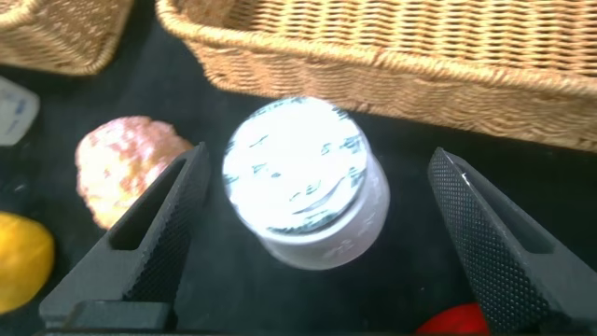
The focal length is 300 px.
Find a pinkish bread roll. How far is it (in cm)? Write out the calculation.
Position in the image: (125, 153)
Opposite edges: (82, 197), (159, 121)
Apparent span = √((159 − 82)² + (197 − 121)²) = 108 px
True span ≈ 6.6 cm
Depth = focal length × true span ÷ apparent span = 300 × 6.6 ÷ 108 = 18.3 cm
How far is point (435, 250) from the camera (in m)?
0.185
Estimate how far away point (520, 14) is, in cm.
20.6
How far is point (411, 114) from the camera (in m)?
0.198
